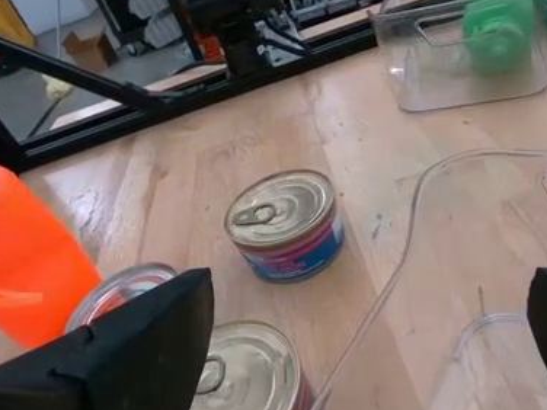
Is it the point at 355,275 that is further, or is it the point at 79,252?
the point at 79,252

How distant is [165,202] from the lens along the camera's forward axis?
49.8cm

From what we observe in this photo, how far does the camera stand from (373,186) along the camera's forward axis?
39.5cm

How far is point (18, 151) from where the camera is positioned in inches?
27.11

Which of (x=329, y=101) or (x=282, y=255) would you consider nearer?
(x=282, y=255)

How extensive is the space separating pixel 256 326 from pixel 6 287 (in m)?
0.182

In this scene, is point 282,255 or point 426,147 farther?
point 426,147

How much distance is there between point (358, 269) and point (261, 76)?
402 mm

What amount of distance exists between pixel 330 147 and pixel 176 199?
0.166 m

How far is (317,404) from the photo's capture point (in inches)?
10.10

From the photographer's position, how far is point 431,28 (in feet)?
1.344

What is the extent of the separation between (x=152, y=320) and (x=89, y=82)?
25.22 inches

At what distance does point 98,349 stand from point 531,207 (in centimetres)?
31.9

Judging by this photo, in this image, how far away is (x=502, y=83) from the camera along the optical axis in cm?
42.3

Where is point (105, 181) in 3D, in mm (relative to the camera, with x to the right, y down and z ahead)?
(-199, -29, 589)

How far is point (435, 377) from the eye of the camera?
24.4 centimetres

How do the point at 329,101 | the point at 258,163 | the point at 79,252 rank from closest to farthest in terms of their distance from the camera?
the point at 79,252
the point at 258,163
the point at 329,101

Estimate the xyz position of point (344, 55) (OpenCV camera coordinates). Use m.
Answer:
(0.099, -0.207, 0.647)

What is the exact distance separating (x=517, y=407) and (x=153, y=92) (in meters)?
0.602

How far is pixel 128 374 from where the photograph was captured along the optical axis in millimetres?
72

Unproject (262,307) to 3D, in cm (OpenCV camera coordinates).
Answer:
(-0.7, 7.2, 33.1)

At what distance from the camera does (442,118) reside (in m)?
0.441

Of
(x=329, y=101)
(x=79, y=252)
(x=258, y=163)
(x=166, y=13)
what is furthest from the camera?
(x=166, y=13)
